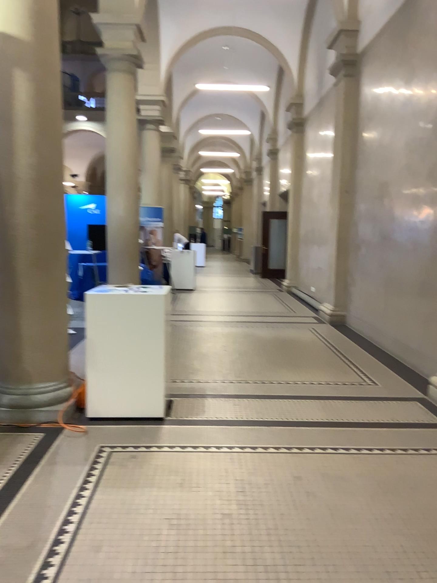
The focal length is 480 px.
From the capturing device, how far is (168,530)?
237 centimetres

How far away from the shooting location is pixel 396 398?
170 inches

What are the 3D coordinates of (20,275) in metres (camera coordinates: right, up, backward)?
(-1.47, 0.07, -3.60)

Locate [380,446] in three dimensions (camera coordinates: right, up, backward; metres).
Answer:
(1.12, -1.11, -3.32)

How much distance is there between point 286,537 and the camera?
2.33 meters

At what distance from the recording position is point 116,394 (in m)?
3.73

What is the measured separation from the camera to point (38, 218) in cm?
362

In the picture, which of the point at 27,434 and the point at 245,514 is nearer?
the point at 245,514

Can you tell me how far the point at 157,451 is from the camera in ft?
10.6

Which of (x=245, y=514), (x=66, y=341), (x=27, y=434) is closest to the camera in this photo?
(x=245, y=514)

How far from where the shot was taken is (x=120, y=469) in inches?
117

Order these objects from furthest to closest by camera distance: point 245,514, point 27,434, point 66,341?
point 66,341, point 27,434, point 245,514

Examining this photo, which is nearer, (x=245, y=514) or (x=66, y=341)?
(x=245, y=514)

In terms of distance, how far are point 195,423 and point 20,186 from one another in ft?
7.22

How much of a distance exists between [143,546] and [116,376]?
1616 millimetres

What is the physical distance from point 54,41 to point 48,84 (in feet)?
1.11

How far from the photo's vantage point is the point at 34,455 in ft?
10.2

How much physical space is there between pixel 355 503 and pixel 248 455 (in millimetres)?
785

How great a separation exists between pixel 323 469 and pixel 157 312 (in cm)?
162

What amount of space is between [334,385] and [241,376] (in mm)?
914

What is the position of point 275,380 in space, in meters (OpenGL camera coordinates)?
(0.57, -0.94, -4.75)

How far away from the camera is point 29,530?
91.5 inches
